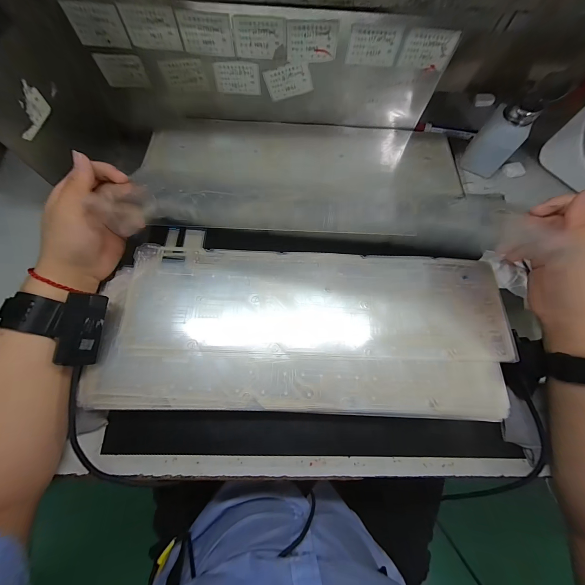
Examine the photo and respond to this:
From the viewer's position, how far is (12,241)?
1.326ft

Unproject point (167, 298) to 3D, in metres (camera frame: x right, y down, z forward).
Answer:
(-0.141, 0.007, 0.294)

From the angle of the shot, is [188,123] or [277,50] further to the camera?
[188,123]

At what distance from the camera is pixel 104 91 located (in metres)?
0.377

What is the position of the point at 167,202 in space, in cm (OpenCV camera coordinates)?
(-11.5, -8.3, 24.0)

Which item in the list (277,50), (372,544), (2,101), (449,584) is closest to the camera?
(2,101)

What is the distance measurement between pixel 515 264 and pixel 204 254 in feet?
1.394

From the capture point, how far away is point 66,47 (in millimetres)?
320

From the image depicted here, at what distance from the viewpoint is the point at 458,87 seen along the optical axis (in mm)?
531

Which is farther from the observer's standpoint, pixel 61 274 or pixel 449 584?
pixel 449 584

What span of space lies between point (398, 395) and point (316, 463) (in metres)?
0.117

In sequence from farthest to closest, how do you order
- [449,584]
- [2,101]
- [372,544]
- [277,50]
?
[449,584], [372,544], [277,50], [2,101]

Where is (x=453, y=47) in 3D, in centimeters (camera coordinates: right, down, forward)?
(18.9, -28.9, 30.7)

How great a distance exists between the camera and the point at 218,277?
306 millimetres

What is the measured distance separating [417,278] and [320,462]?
0.770 ft

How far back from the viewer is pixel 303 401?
0.877 ft

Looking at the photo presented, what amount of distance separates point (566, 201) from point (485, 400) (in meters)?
0.206

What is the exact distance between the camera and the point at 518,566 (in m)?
0.375

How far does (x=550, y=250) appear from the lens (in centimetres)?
25.5

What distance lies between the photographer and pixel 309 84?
1.152 feet

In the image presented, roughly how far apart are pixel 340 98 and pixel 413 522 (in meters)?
0.728

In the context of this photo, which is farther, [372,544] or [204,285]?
[372,544]

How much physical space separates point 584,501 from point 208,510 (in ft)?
1.524
